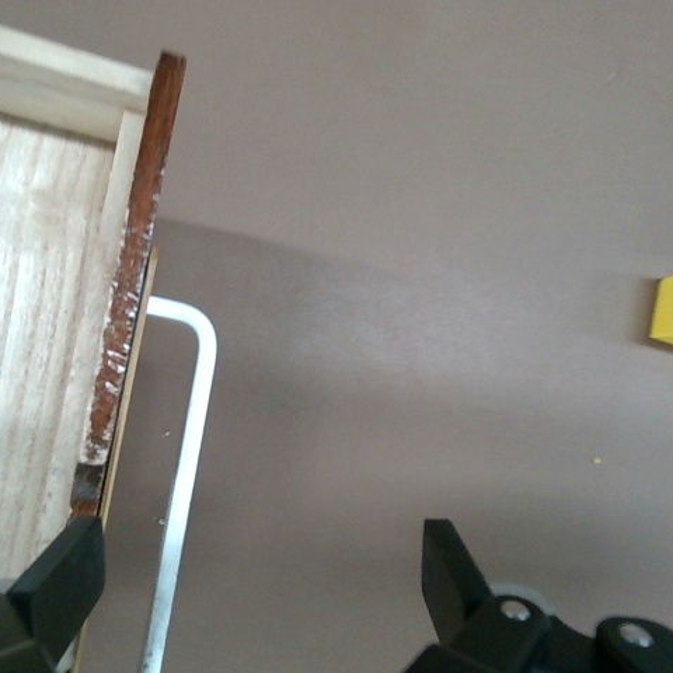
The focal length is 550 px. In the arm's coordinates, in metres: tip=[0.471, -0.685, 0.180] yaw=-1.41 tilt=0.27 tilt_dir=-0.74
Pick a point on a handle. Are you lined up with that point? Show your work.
Handle: at (188, 463)
Spot straight below the gripper: (221, 462)
Gap right in the picture ≈ -0.020 m
Gap up in the picture ≈ 0.000 m
Picture right, in the arm's axes = (cos(yaw), sin(yaw)) = (cos(-1.41), sin(-1.41)) = (0.160, -0.987)
Picture up, in the arm's axes = (-sin(yaw), cos(yaw)) = (0.987, 0.160)
Move = gap right · picture right + gap up · picture up = -0.020 · (0.160, -0.987) + 0.000 · (0.987, 0.160) = (-0.003, 0.020) m
New position = tip + move = (0.471, -0.685) + (-0.003, 0.020) = (0.468, -0.665) m
Length of the move = √((-0.003)² + 0.020²) = 0.02022 m
Lined up (within 0.02 m)? 0.02022 ≥ 0.02, so no
